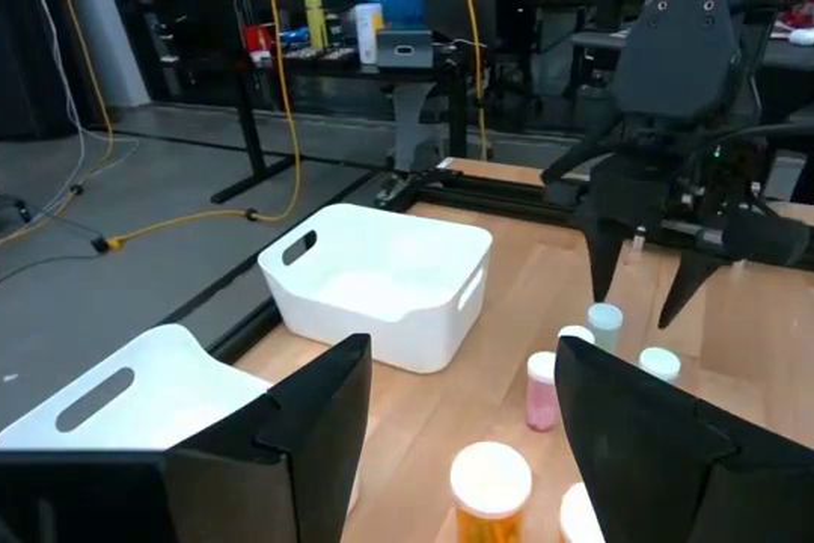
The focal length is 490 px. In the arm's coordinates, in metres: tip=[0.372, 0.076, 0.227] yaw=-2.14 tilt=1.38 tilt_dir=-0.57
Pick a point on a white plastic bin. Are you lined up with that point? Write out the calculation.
White plastic bin: at (383, 279)
Where the gripper would land if lowered straight down: below the image
Gap right in the image ≈ -0.056 m
Gap up in the image ≈ 0.389 m
Image right, in the arm's axes = (cos(yaw), sin(yaw)) = (cos(-2.14), sin(-2.14)) = (-0.539, -0.842)
Image up, in the arm's axes = (-sin(yaw), cos(yaw)) = (0.842, -0.539)
Move = gap right × image right + gap up × image up = -0.056 × (-0.539, -0.842) + 0.389 × (0.842, -0.539) = (0.358, -0.163) m
Target = tip + move = (0.372, 0.076) + (0.358, -0.163) = (0.730, -0.087) m
Distance to move = √(0.358² + (-0.163)²) = 0.393 m
Lined up (within 0.02 m)? 0.393 ≥ 0.02, so no
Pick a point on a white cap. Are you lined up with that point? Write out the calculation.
White cap: at (492, 480)
Where the gripper would land if lowered straight down: below the image
Gap right in the image ≈ 0.027 m
Gap up in the image ≈ 0.093 m
Image right, in the arm's axes = (cos(yaw), sin(yaw)) = (cos(-2.14), sin(-2.14)) = (-0.539, -0.842)
Image up, in the arm's axes = (-sin(yaw), cos(yaw)) = (0.842, -0.539)
Move = gap right × image right + gap up × image up = 0.027 × (-0.539, -0.842) + 0.093 × (0.842, -0.539) = (0.064, -0.073) m
Target = tip + move = (0.372, 0.076) + (0.064, -0.073) = (0.436, 0.003) m
Distance to move = √(0.064² + (-0.073)²) = 0.097 m
Lined up (within 0.02 m)? 0.097 ≥ 0.02, so no
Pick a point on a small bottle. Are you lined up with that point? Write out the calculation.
Small bottle: at (541, 391)
Where the gripper would land if lowered straight down: below the image
Gap right in the image ≈ 0.074 m
Gap up in the image ≈ 0.177 m
Image right, in the arm's axes = (cos(yaw), sin(yaw)) = (cos(-2.14), sin(-2.14)) = (-0.539, -0.842)
Image up, in the arm's axes = (-sin(yaw), cos(yaw)) = (0.842, -0.539)
Move = gap right × image right + gap up × image up = 0.074 × (-0.539, -0.842) + 0.177 × (0.842, -0.539) = (0.109, -0.158) m
Target = tip + move = (0.372, 0.076) + (0.109, -0.158) = (0.481, -0.082) m
Distance to move = √(0.109² + (-0.158)²) = 0.192 m
Lined up (within 0.02 m)? 0.192 ≥ 0.02, so no
